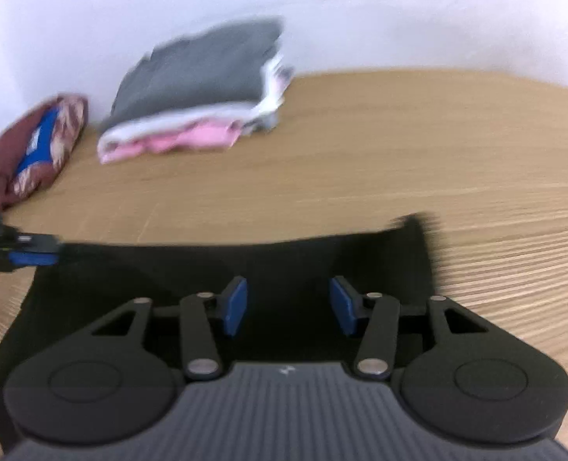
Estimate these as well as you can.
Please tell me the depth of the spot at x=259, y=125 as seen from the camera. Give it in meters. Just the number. 0.390
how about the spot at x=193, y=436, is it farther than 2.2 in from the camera nope
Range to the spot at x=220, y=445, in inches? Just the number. 1.5
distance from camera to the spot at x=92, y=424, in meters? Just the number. 0.037
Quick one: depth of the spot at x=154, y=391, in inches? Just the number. 1.9
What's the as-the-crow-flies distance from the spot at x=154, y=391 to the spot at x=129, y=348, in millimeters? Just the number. 19
